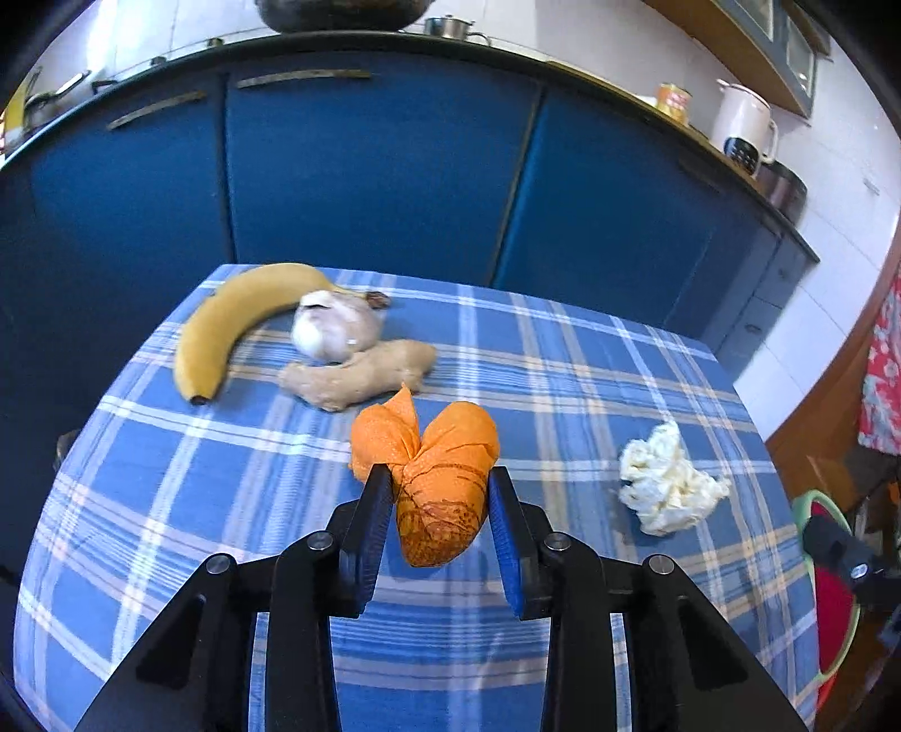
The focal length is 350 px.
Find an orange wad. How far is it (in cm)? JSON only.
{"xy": [437, 479], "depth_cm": 10.4}
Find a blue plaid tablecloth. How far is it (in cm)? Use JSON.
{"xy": [169, 496], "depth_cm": 12.9}
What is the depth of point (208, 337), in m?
0.176
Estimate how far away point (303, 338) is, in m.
0.194
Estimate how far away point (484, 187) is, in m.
0.403
